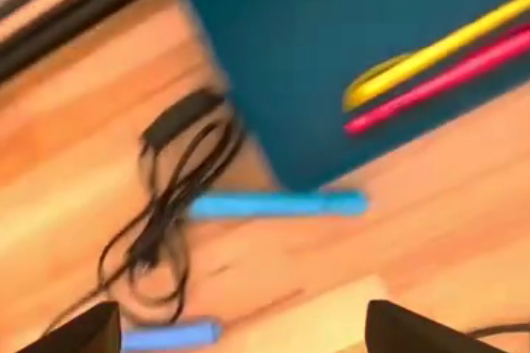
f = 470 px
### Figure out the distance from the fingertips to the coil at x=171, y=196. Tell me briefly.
9.3 in away.

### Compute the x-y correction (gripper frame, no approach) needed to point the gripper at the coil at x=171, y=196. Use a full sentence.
It's 1.4 in left and 1.1 in down in the gripper's frame.

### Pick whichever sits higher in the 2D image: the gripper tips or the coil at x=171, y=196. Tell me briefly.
In the 2D image, the coil at x=171, y=196 appears higher than the gripper tips.

